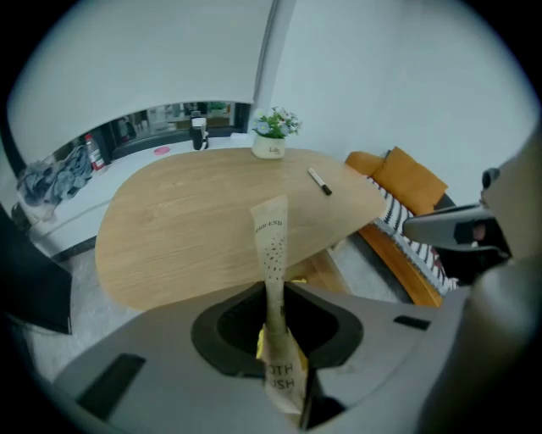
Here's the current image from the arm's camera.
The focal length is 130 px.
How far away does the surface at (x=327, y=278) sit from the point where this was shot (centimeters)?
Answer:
28.4 cm.
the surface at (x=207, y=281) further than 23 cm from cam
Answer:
No.
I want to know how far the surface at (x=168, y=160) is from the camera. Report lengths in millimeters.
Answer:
341 mm, roughly.
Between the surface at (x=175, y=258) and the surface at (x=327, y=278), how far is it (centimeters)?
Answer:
32.0 cm or so.
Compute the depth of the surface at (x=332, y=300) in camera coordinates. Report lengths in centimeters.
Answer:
I'd say 6.5 cm.
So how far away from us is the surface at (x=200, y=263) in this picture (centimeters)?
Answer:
Approximately 17.0 cm.
